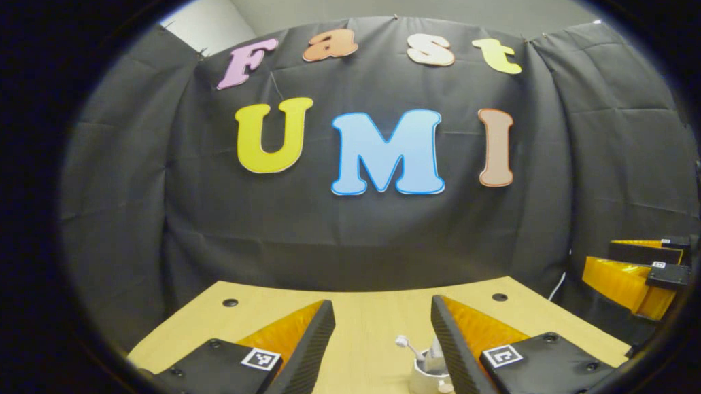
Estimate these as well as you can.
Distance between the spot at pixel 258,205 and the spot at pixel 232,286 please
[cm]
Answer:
Close to 38.8 cm.
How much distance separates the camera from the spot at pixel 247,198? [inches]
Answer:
Estimated at 29.9 in.
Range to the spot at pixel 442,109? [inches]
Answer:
It's roughly 26.9 in from the lens.
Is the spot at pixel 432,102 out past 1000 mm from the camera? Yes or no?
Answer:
no
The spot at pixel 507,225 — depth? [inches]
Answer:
Roughly 25.4 in.
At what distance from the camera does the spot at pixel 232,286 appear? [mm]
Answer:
Roughly 715 mm.
